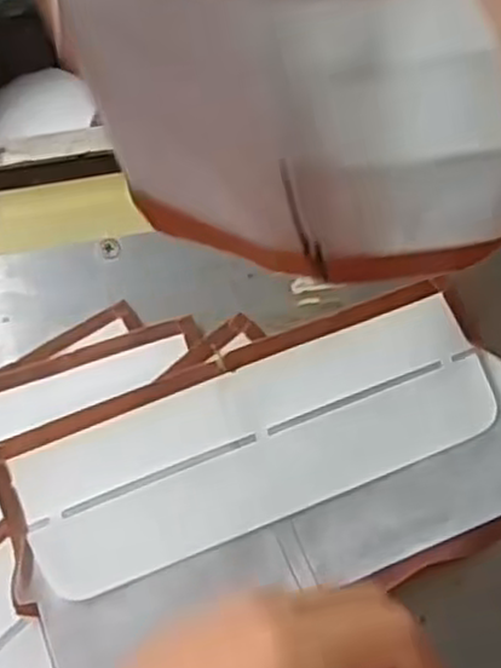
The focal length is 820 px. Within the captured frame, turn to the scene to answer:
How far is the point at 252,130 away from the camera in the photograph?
0.964ft

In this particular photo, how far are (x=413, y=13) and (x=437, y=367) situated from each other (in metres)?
0.16

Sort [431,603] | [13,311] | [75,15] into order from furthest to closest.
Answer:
[13,311], [431,603], [75,15]

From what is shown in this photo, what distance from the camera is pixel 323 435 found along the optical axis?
1.208 feet

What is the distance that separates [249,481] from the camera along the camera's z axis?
0.36m

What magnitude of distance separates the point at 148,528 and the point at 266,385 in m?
0.08

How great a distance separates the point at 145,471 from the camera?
1.180ft

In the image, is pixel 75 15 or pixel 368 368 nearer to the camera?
pixel 75 15

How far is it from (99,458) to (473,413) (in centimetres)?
17.1

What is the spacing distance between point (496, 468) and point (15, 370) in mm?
232

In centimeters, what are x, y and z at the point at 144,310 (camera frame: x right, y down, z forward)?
(-5.3, -1.1, 40.5)

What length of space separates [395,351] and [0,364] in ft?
0.63

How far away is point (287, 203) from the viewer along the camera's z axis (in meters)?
0.30

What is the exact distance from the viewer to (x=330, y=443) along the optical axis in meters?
0.37

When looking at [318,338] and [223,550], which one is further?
[318,338]

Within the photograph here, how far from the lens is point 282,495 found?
0.36m

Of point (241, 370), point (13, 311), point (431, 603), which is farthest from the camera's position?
point (13, 311)

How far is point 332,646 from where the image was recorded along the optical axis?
0.23 m

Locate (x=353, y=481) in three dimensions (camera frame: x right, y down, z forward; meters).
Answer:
(0.046, 0.065, 0.360)

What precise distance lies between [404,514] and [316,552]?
0.04 meters

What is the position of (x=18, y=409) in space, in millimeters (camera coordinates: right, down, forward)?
(-109, 36, 383)

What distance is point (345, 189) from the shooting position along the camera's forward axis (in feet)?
1.07
